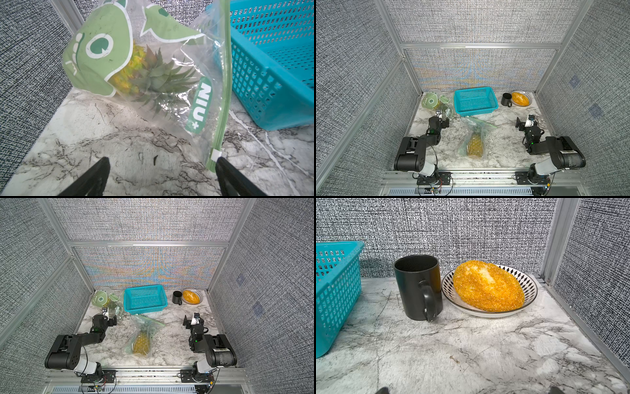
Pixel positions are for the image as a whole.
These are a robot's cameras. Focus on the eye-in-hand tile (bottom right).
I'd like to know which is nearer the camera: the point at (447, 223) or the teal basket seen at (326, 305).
the teal basket seen at (326, 305)
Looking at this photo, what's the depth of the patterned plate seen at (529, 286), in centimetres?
around 37.1 cm
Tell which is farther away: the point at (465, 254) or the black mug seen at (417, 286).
the point at (465, 254)
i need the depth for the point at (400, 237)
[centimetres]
around 45.9 cm
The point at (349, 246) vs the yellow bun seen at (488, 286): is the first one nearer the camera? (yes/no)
no
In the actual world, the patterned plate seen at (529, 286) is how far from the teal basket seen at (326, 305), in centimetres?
around 37.4 cm
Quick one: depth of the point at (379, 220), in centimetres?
around 43.6 cm
